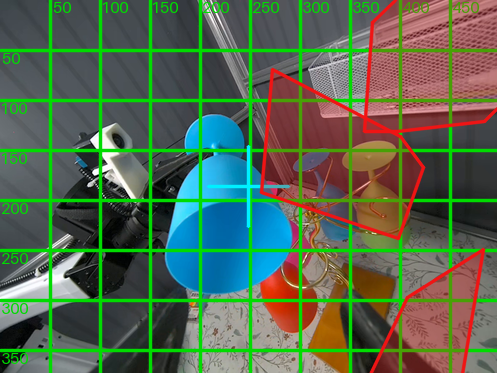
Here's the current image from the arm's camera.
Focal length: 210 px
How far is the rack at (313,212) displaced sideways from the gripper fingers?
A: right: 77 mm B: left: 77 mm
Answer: A
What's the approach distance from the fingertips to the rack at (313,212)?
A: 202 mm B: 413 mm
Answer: A
